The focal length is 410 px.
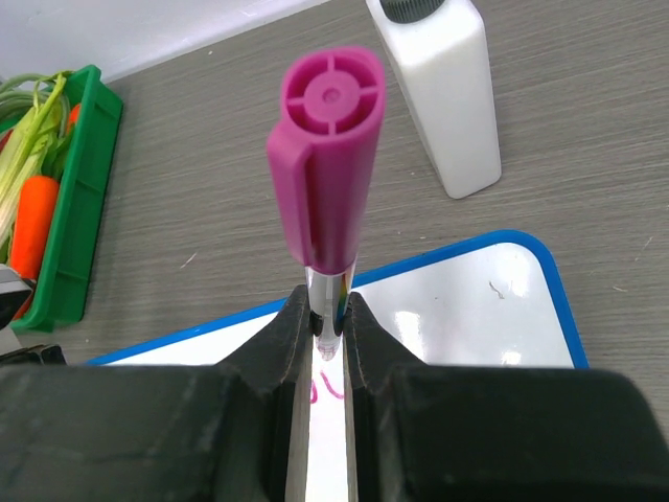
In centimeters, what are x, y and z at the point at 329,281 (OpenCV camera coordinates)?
(-0.1, 0.7, 8.7)

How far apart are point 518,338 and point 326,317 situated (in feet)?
0.37

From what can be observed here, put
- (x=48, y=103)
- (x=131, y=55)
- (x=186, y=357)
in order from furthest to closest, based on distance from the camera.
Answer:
(x=131, y=55) → (x=48, y=103) → (x=186, y=357)

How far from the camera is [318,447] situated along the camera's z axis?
0.732 feet

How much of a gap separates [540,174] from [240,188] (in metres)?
0.30

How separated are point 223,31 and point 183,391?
2.187 feet

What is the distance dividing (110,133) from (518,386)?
2.154 ft

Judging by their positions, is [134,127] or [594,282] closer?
[594,282]

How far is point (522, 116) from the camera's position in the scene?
34.6 centimetres

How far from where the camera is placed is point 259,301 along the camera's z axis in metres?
0.39

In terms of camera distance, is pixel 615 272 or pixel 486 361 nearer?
pixel 486 361

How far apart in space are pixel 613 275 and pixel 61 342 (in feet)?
1.86

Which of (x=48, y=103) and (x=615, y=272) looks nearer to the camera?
(x=615, y=272)

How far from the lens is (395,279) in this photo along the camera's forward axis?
203mm

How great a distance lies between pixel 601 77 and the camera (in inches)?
12.96

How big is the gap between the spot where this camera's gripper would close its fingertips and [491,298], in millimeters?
87

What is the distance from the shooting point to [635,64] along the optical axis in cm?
32.2

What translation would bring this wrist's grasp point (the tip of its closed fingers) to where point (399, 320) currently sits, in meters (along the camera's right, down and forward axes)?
(0.034, 0.017, 0.053)

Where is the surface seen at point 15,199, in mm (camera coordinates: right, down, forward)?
(-389, -62, 491)

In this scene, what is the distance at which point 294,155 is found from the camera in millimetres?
49

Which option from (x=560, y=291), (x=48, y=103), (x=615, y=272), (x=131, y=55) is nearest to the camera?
(x=560, y=291)

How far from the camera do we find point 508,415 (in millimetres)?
32

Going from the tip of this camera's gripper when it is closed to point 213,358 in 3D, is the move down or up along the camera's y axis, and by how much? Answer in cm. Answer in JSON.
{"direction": "down", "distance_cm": 4.3}

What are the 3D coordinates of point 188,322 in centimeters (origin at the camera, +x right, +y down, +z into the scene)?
(-15.0, 7.4, 41.7)

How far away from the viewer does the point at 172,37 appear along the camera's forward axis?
618 mm

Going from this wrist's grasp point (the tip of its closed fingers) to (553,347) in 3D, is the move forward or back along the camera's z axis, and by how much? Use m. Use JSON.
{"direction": "forward", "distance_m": 0.033}

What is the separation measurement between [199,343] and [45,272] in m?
0.31
